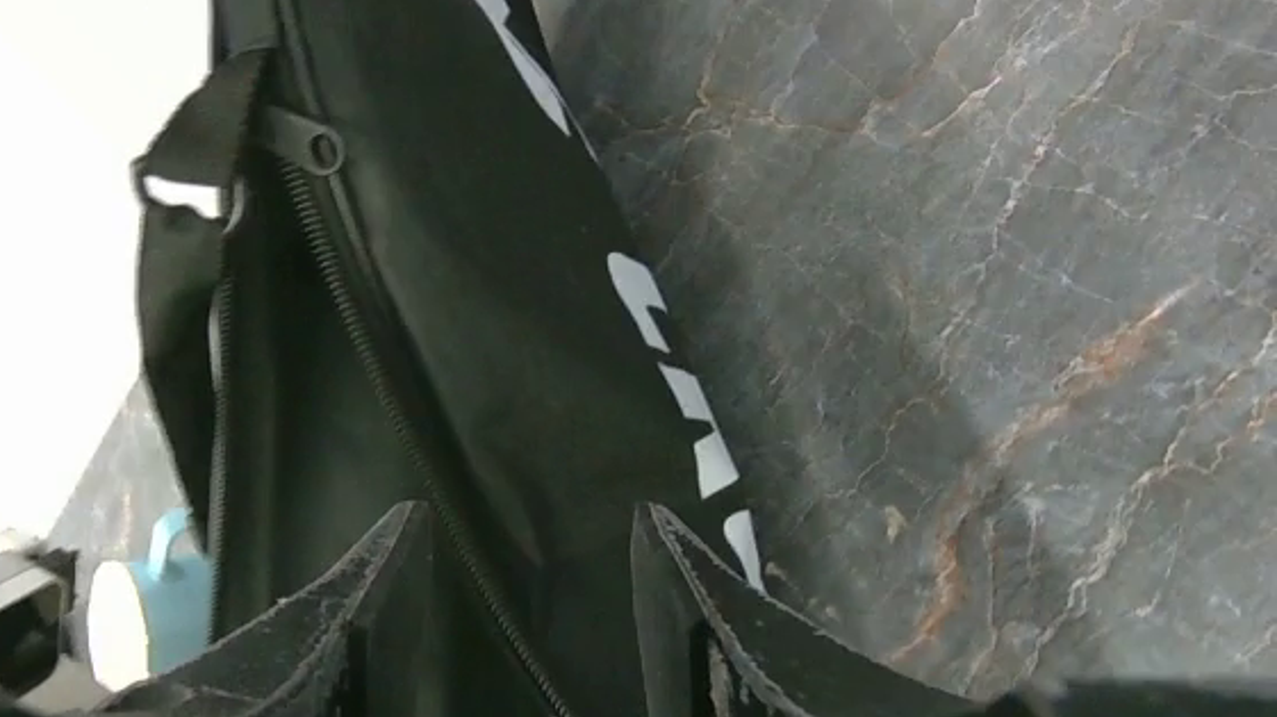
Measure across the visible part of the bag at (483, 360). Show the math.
Real size ≈ 14.8 cm
Opposite edges: (185, 484), (658, 289)
Size in the image = √((658 − 185)² + (484 − 289)²) = 512 px
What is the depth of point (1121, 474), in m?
0.24
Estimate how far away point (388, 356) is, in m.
0.19
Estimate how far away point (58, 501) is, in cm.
88.9
